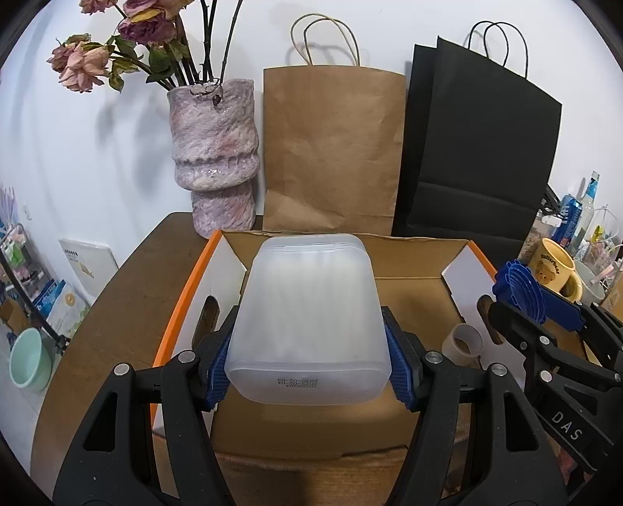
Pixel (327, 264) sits 4 inches from the camera.
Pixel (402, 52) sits 10 inches from the camera.
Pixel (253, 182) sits 15 inches from the camera.
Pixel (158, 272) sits 12 inches from the camera.
